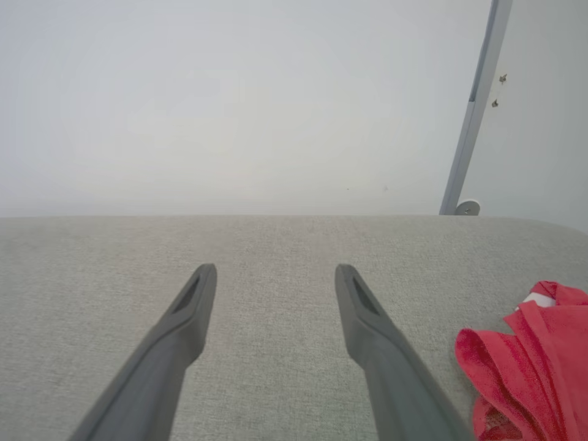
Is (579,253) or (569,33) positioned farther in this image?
(569,33)

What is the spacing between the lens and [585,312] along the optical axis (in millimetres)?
192

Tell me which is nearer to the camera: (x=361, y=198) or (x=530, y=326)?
(x=530, y=326)

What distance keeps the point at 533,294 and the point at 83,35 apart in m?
0.650

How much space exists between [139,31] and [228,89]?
5.98 inches

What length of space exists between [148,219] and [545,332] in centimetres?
43.2

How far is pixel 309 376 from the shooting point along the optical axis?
7.61 inches

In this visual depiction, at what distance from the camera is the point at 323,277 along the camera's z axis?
0.905 feet

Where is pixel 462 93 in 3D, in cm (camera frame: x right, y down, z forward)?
(24.4, -18.4, 46.5)

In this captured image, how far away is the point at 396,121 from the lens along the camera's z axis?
1.611 feet

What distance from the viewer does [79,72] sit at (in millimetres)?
485

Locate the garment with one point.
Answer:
[572,361]

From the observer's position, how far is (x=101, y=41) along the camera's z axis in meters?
0.460

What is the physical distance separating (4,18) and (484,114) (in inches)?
30.96

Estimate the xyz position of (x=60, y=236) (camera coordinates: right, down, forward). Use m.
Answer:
(-0.320, 0.021, 0.388)

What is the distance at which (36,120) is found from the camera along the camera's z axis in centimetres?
53.0

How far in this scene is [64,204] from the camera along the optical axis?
61.5 centimetres

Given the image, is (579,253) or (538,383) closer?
(538,383)
